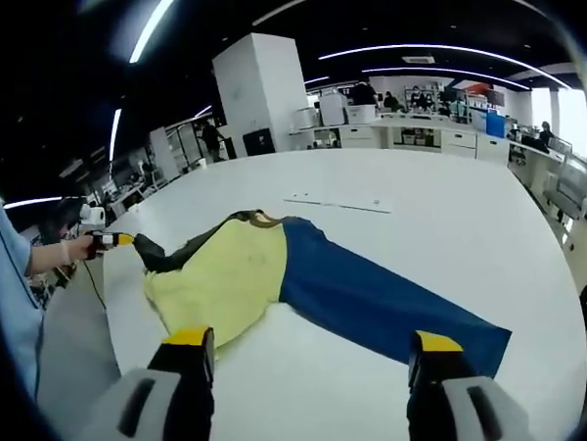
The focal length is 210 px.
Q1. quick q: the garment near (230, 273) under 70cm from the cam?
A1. yes

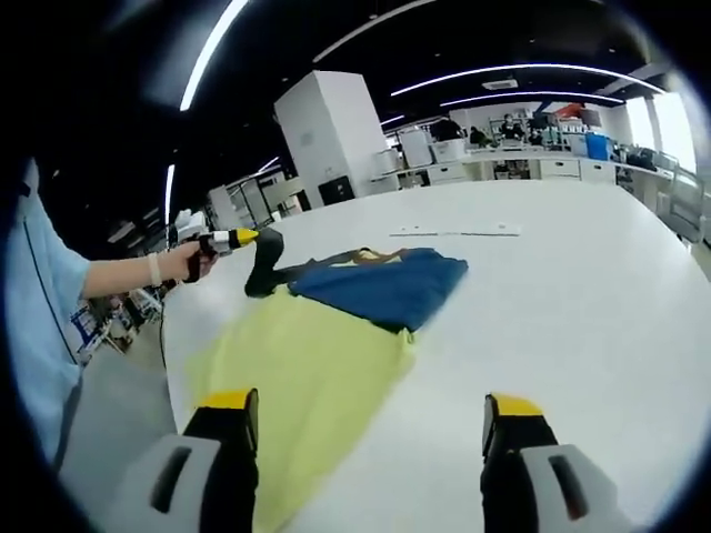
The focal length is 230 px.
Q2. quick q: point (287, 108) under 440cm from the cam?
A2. yes

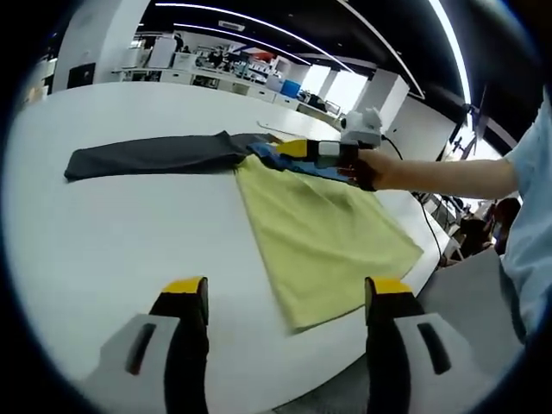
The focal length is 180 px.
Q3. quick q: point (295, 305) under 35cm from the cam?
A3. yes

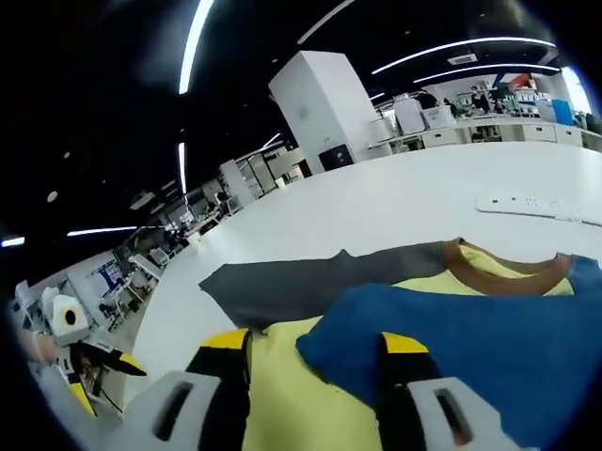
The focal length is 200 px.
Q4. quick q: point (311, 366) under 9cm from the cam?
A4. no

